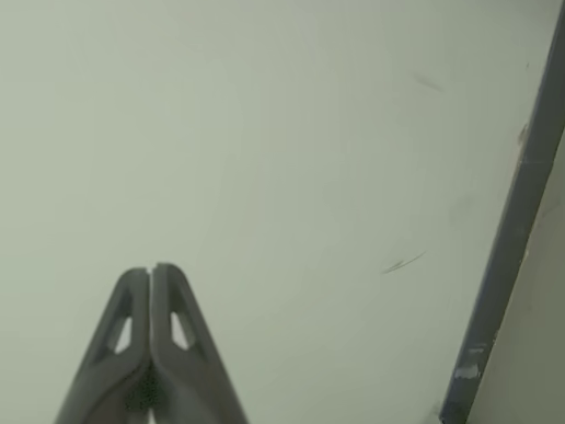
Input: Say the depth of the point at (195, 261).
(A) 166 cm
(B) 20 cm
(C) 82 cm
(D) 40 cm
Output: C
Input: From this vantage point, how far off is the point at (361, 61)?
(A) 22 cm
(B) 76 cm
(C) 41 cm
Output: B
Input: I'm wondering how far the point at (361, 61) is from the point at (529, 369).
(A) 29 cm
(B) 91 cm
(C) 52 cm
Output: C
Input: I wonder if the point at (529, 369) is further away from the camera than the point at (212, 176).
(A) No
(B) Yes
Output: B
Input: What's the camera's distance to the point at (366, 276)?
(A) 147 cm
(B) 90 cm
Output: B
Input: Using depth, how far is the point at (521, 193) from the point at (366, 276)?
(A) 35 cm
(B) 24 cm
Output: B
